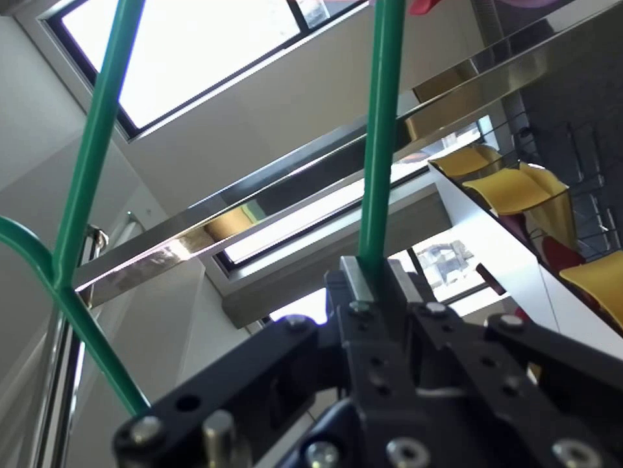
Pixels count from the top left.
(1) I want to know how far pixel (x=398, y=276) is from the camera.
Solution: roughly 0.155 metres
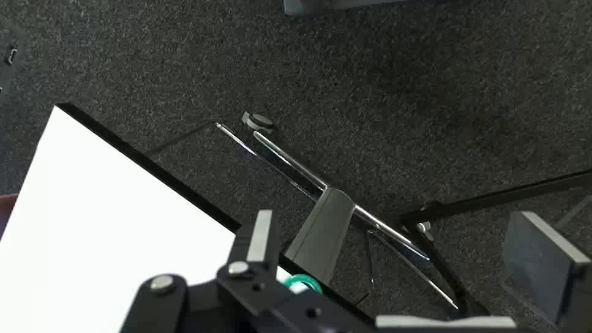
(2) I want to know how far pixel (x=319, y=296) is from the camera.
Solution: roughly 0.098 metres
